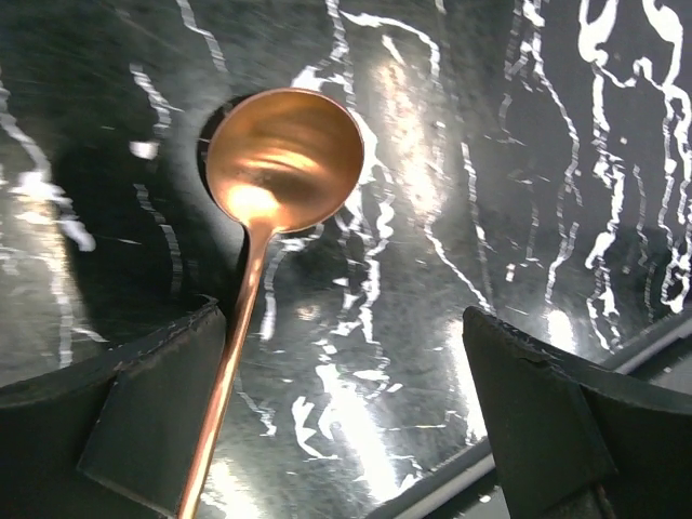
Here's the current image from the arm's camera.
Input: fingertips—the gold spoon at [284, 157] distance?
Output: ~59 mm.
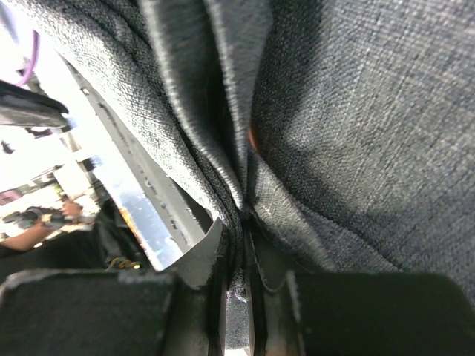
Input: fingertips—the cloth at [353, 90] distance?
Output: ~92 mm.
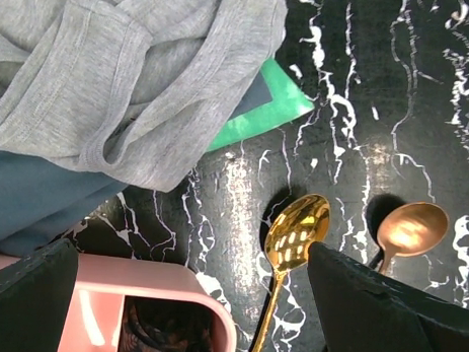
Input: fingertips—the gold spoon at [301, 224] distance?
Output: ~139 mm.
